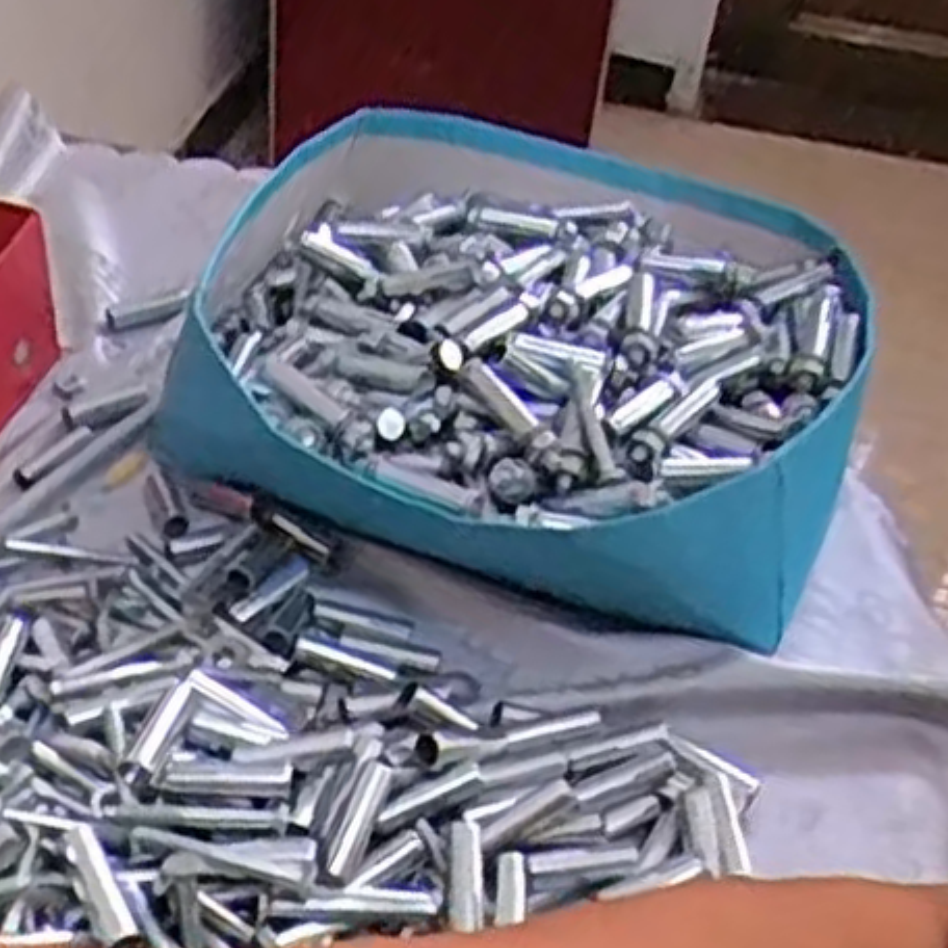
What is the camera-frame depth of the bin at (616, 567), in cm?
60.6
